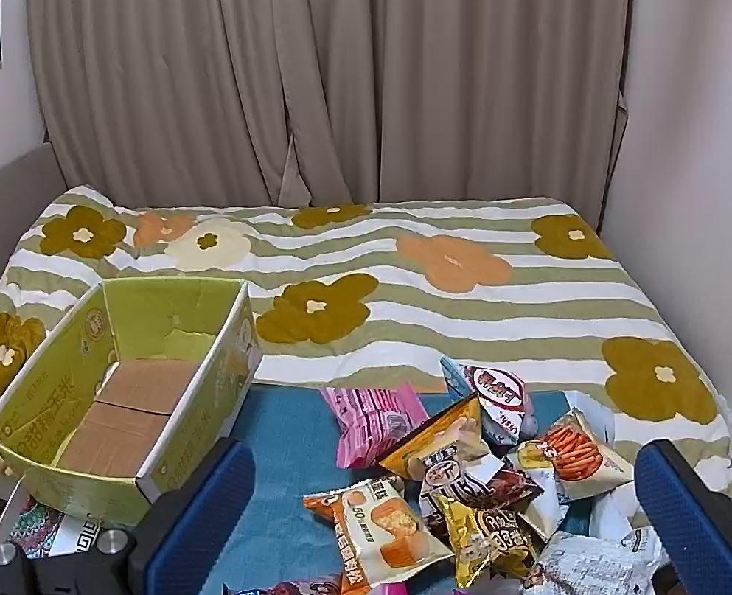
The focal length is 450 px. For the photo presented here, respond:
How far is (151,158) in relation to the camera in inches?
60.66

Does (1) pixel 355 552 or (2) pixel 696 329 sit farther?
(2) pixel 696 329

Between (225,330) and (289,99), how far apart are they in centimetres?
115.8

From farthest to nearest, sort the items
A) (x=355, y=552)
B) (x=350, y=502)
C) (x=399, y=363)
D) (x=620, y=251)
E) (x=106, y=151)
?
(x=106, y=151)
(x=620, y=251)
(x=399, y=363)
(x=350, y=502)
(x=355, y=552)

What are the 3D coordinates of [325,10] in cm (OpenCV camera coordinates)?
(-16.6, -91.1, 123.8)

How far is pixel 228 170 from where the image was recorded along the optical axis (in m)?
1.591

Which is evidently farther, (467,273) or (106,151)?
(106,151)

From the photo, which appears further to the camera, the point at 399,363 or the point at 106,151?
the point at 106,151

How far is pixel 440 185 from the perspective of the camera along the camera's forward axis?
158.6 cm

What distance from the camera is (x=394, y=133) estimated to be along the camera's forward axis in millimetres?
1466

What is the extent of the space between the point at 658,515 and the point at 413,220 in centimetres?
128.4

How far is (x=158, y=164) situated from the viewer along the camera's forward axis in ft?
5.121

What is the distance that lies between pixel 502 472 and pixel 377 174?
4.450 ft

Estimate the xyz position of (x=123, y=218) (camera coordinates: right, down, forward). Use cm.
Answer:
(-84.1, -27.0, 137.8)

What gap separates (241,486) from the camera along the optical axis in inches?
4.26

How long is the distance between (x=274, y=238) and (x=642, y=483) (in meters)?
1.303

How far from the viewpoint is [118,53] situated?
128.4cm

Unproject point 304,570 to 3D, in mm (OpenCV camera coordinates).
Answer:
(-66, 248, 361)

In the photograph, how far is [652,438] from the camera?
0.632 metres

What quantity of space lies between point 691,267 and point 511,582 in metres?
0.967

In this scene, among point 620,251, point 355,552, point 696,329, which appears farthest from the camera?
point 620,251

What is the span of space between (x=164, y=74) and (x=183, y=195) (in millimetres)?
480

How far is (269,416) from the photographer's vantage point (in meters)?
0.526
